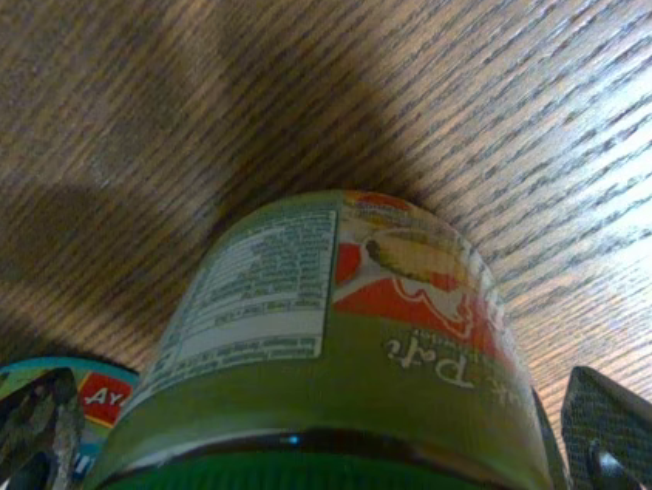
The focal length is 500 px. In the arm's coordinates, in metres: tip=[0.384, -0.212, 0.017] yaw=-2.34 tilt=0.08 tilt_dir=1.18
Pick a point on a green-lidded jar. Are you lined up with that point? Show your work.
Green-lidded jar: at (336, 379)
Going straight down, the gripper lands at: (333, 316)
Error right in the image ~ 0.004 m
Error up in the image ~ 0.033 m (as if seen from straight overhead; perspective puts the point's pixel below the landing spot)
Image right, in the arm's axes = (cos(yaw), sin(yaw)) = (cos(-2.34), sin(-2.34)) = (-0.696, -0.718)
Image up, in the arm's axes = (-sin(yaw), cos(yaw)) = (0.718, -0.696)
Move = error right * image right + error up * image up = 0.004 * (-0.696, -0.718) + 0.033 * (0.718, -0.696) = (0.021, -0.026) m
Target = tip + move = (0.384, -0.212) + (0.021, -0.026) = (0.405, -0.238) m
Length of the move = sqrt(0.021**2 + (-0.026)**2) = 0.033 m
Lined up (within 0.02 m)? 0.033 >= 0.02, so no
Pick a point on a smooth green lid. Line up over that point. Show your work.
Smooth green lid: at (291, 464)
Going straight down, the gripper lands at: (333, 316)
Error right in the image ~ 0.001 m
Error up in the image ~ 0.033 m (as if seen from straight overhead; perspective puts the point's pixel below the landing spot)
Image right, in the arm's axes = (cos(yaw), sin(yaw)) = (cos(-2.34), sin(-2.34)) = (-0.696, -0.718)
Image up, in the arm's axes = (-sin(yaw), cos(yaw)) = (0.718, -0.696)
Move = error right * image right + error up * image up = 0.001 * (-0.696, -0.718) + 0.033 * (0.718, -0.696) = (0.023, -0.024) m
Target = tip + move = (0.384, -0.212) + (0.023, -0.024) = (0.407, -0.236) m
Length of the move = sqrt(0.023**2 + (-0.024)**2) = 0.033 m
Lined up already (within 0.02 m)? 0.033 >= 0.02, so no
